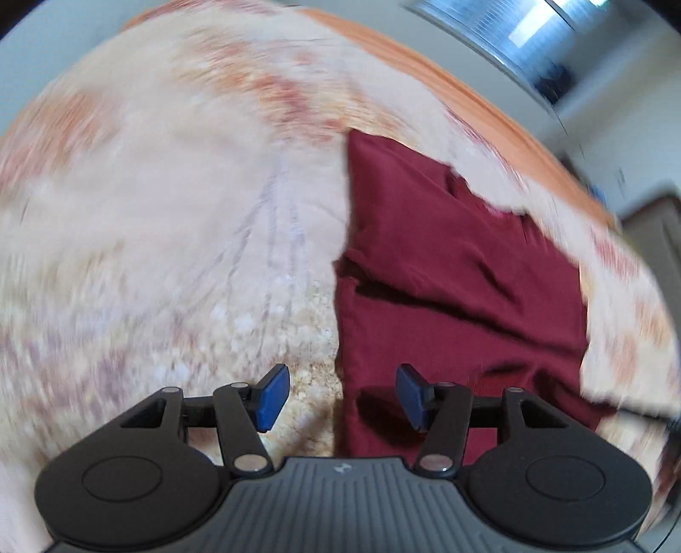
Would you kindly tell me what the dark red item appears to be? It appears to be a piece of clothing, partly folded over itself.
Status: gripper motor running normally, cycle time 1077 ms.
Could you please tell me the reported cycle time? 1077 ms
What depth does the camera see the maroon garment @ (460, 272) at, in inches? A rough figure will do. Format: JSON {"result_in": 12}
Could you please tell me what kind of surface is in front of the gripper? It is a soft surface covered with a pale, patterned fabric, which looks like a bed.
camera to point (604, 242) distance pls
(in inches) A rough figure will do. Format: JSON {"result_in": 25}
Straight-line distance, the pale patterned cloth @ (170, 213) to the maroon garment @ (460, 272), in inches? A rough figure will do. Format: JSON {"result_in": 10}
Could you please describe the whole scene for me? A dark red garment lies partly folded on a pale fabric with a faded floral-like pattern in orange and purple tones. A black gripper with blue fingertips reaches in from the bottom of the view. Pale walls and a bright window with blinds can be seen, blurred, in the background.
